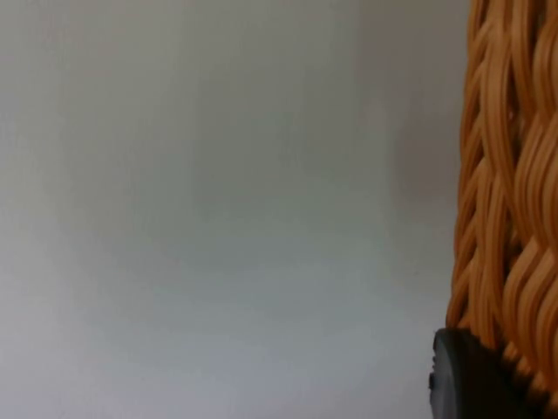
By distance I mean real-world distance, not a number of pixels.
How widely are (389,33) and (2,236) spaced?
172 mm

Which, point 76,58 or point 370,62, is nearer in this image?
point 76,58

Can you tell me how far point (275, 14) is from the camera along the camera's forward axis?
0.687 ft

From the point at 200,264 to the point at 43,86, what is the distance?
0.088m

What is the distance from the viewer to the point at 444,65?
0.802 ft

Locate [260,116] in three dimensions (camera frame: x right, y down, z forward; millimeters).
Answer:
(-9, -41, 216)

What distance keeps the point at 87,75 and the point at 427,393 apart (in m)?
0.227

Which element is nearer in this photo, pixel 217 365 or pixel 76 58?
pixel 76 58

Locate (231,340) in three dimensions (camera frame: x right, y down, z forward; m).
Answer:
(-0.022, 0.053, 0.235)

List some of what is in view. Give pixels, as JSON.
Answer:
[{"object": "braided wicker wall", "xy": [510, 174]}]

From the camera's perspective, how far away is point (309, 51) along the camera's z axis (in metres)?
0.218

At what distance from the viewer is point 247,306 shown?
0.234 m

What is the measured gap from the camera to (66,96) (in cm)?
18.8

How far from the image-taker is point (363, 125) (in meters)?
0.235

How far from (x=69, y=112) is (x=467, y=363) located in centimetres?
15.2

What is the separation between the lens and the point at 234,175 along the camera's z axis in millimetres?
218

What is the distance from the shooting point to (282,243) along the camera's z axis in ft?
0.766

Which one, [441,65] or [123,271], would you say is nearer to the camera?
[123,271]
